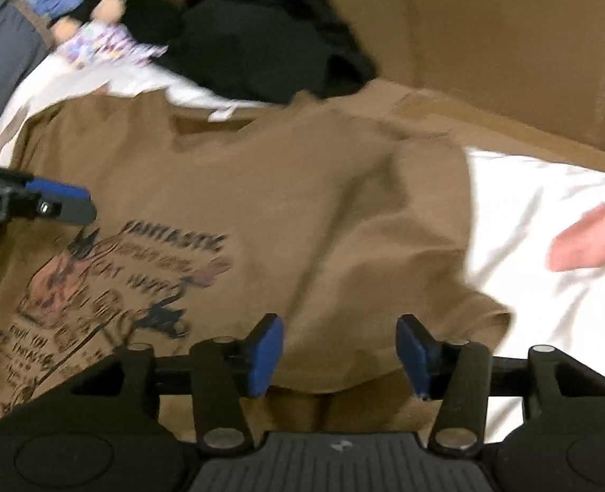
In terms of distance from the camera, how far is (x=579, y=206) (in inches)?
9.79

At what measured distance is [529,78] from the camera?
0.319m

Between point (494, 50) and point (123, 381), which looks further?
point (494, 50)

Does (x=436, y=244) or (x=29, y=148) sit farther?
(x=29, y=148)

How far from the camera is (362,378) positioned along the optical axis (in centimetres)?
20.6

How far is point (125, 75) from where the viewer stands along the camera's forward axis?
1.520 ft

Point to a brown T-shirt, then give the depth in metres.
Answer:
(294, 200), 0.313 metres

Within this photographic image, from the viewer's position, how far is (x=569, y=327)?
7.87 inches

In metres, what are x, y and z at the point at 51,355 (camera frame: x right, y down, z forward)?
(-0.207, 0.090, 0.267)

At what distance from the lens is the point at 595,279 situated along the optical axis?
0.210 metres

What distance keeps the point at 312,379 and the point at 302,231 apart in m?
0.116

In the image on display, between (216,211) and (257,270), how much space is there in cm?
7.5

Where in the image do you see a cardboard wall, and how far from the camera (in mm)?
(559, 19), 251 mm

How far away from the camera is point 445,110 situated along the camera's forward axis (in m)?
0.396

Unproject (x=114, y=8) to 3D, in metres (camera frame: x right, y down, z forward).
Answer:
(-0.362, -0.428, 0.574)

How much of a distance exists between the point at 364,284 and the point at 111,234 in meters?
0.243

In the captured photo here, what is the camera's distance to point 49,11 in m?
0.541

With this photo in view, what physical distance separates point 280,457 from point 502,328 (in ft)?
0.614

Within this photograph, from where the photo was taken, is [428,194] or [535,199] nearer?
[428,194]
